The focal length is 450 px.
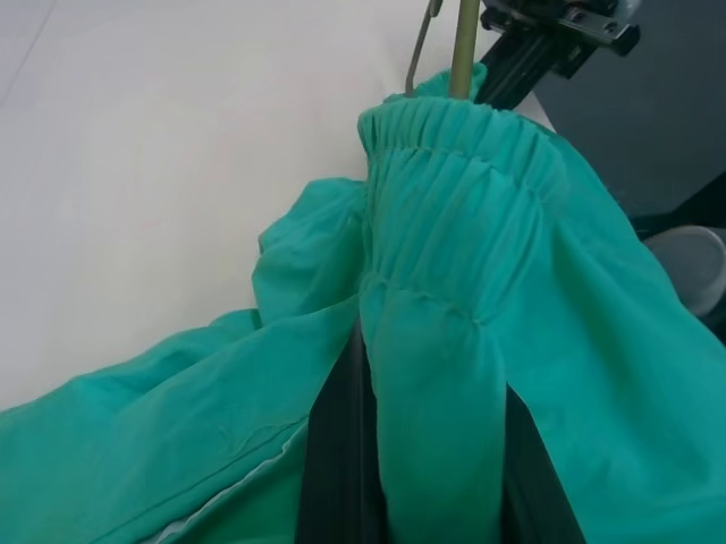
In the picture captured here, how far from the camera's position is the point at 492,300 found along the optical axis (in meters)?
0.06

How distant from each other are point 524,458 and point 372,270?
0.109ft

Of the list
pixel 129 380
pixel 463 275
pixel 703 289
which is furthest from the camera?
pixel 703 289

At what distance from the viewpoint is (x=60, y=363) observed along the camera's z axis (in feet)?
0.66

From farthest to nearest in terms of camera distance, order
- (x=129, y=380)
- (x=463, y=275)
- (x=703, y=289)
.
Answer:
(x=703, y=289), (x=129, y=380), (x=463, y=275)

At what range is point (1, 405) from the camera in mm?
192

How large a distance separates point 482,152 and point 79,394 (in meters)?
0.16

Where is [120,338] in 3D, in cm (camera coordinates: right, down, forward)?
(-11.4, 3.0, 20.8)

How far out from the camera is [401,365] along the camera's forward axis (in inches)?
2.47

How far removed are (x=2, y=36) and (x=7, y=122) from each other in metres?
0.13

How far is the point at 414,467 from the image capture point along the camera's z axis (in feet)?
0.20

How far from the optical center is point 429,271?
0.06 m

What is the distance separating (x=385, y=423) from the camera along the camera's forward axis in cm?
6.2

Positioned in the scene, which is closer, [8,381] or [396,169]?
[396,169]

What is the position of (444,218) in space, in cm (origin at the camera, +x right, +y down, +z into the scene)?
(1.1, -0.8, 6.4)

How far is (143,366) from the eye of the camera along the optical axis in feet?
0.56

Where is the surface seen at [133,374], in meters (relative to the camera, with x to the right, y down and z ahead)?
(-0.088, 0.038, 0.169)

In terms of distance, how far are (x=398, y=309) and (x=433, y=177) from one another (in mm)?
20

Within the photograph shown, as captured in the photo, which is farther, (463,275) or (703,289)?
(703,289)

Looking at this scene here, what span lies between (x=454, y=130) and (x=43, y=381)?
21.5 cm

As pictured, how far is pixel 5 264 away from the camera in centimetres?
24.0

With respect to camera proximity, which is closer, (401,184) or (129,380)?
(401,184)

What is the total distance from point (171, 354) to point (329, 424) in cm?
12.7
